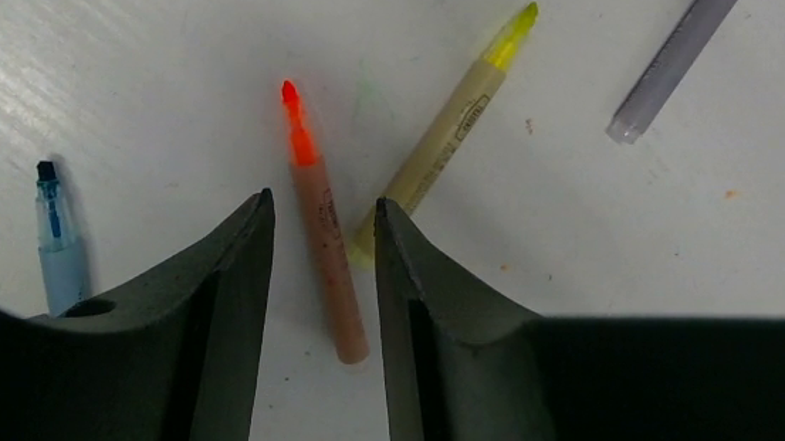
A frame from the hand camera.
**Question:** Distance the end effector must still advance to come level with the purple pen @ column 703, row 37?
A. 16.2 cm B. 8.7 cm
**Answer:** B

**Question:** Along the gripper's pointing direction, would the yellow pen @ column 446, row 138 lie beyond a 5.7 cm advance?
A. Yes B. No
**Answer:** B

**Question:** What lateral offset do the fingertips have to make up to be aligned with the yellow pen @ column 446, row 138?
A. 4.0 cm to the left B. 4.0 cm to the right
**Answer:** B

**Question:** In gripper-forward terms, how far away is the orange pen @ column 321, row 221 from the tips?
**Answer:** 1.6 cm

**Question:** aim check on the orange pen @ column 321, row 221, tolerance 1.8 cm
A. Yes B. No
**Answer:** B

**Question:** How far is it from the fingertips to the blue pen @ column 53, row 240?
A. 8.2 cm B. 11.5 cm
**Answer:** A

